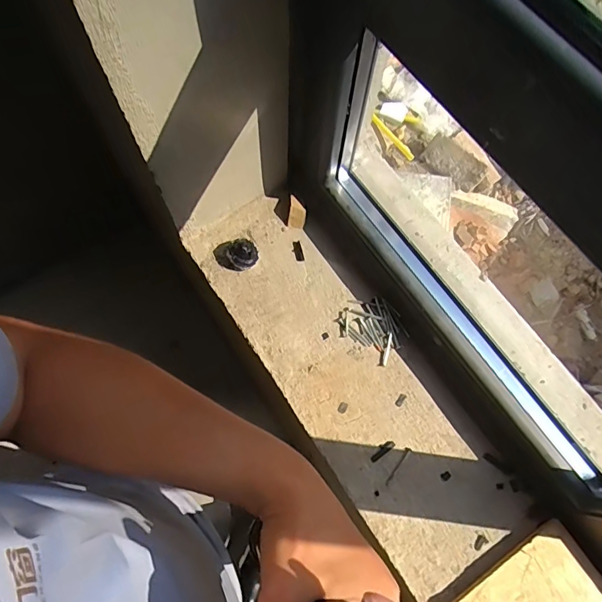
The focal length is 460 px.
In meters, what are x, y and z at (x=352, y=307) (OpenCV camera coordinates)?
(0.080, 0.010, 0.720)

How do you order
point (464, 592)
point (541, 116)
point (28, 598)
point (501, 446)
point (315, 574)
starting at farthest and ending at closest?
point (501, 446) > point (464, 592) > point (541, 116) > point (315, 574) > point (28, 598)

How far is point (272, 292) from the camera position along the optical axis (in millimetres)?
726

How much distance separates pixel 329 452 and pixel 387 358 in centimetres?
16.3

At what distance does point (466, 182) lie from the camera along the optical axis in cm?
169.1

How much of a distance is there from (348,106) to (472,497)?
55.0 cm

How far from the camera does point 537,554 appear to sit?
59.4 centimetres

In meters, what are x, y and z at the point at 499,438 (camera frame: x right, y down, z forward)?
(0.281, 0.195, 0.652)

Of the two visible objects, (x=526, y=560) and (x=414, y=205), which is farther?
(x=414, y=205)

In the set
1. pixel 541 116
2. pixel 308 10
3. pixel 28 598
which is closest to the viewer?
pixel 28 598

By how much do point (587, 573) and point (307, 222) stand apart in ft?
2.048

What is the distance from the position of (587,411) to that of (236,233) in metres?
0.600

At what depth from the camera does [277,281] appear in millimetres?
735

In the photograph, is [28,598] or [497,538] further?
[497,538]

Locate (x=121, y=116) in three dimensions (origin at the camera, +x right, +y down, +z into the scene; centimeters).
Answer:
(-19.2, -19.7, 49.0)

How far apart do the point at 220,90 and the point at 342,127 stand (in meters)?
0.172

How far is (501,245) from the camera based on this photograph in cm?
170.7

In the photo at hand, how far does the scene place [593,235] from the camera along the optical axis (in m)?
0.378

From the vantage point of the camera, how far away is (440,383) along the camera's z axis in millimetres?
688

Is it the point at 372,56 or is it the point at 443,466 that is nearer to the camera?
the point at 372,56

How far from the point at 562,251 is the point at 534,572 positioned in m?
1.484

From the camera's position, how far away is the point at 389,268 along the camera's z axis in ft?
2.259

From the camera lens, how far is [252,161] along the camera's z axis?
2.253ft
